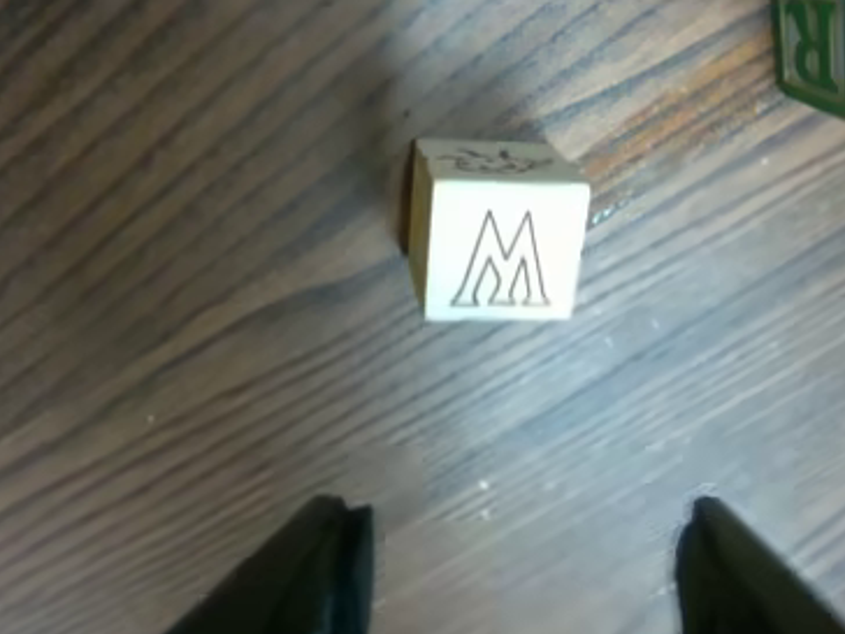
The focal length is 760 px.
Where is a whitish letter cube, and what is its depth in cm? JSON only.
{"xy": [500, 210], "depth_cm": 14.2}
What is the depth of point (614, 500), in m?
0.221
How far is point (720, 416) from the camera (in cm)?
21.6
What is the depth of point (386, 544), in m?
0.210
